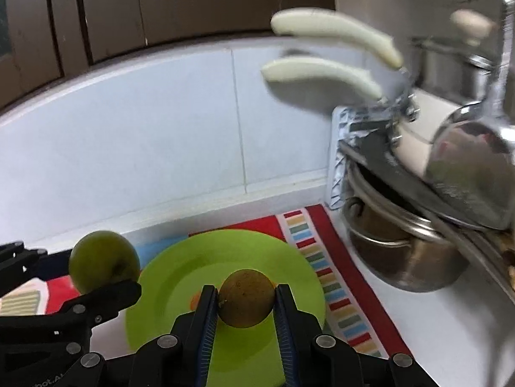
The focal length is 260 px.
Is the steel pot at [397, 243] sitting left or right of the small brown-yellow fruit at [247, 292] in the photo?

Right.

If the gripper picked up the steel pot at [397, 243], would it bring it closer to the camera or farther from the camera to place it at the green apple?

Closer.

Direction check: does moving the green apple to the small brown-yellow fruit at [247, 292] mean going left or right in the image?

Right.

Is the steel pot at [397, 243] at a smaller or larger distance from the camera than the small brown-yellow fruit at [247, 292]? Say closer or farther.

Farther.

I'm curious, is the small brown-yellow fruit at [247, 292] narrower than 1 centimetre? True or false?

False.

